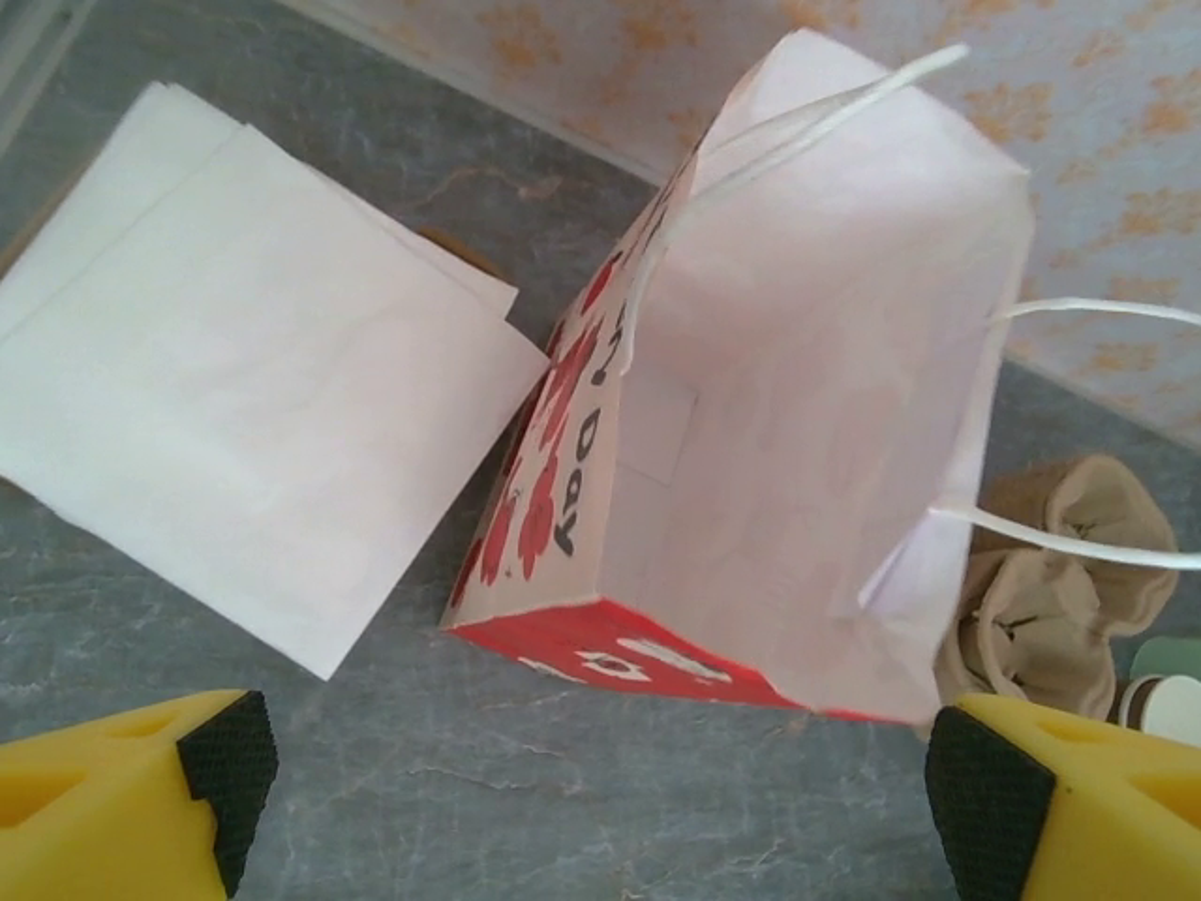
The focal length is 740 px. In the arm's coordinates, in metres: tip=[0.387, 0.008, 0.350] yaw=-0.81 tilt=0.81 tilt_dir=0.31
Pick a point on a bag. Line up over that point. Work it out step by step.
Bag: pixel (732, 515)
Where the gripper would land: (344, 666)
Gap right in the picture ≈ 0.181 m
Gap up in the picture ≈ 0.076 m
Picture right, in the arm's axes = (cos(yaw), sin(yaw)) = (cos(-0.81), sin(-0.81)) = (0.689, -0.724)
Picture up, in the arm's axes = (-sin(yaw), cos(yaw)) = (0.724, 0.689)
Move = gap right × picture right + gap up × picture up = 0.181 × (0.689, -0.724) + 0.076 × (0.724, 0.689) = (0.180, -0.079) m
New position = tip + move = (0.387, 0.008) + (0.180, -0.079) = (0.567, -0.071) m
Length of the move = √(0.180² + (-0.079)²) = 0.197 m
Lined up already (within 0.02 m)? 0.197 ≥ 0.02, so no
